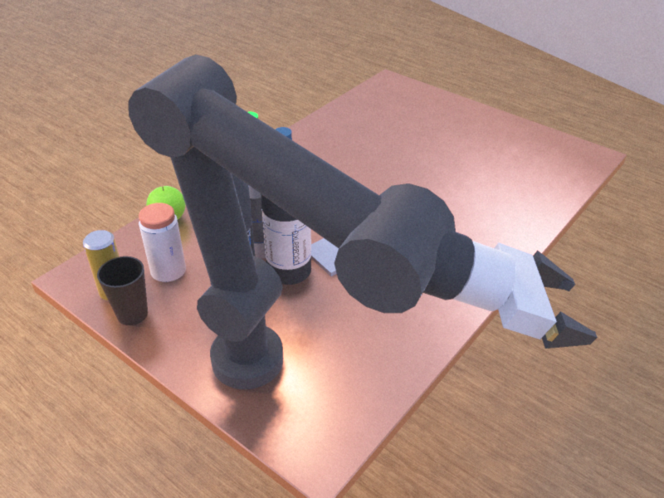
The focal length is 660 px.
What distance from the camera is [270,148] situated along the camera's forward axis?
28.44 inches

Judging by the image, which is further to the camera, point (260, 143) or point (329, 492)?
point (329, 492)

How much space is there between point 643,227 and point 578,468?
1222 mm

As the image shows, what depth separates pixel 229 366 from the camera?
3.510 ft

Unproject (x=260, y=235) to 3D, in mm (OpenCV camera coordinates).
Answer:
(-139, -27, 1279)

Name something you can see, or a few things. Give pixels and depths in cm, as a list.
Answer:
- jar (162, 241): 119.4 cm
- cup (128, 295): 112.4 cm

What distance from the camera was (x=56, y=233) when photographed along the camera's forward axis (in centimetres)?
261.4

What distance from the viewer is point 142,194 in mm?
2813

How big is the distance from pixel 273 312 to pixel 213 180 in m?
0.409

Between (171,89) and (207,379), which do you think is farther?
(207,379)

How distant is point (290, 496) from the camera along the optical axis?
1789mm

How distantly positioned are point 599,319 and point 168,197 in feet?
5.286

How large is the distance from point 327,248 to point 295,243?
0.141 metres

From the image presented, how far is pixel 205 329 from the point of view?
1.175m

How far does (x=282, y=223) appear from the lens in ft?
3.821

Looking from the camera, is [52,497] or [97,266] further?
[52,497]

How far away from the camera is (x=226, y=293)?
3.158 ft

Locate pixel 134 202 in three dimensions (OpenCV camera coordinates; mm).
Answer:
(-829, -197, 2773)
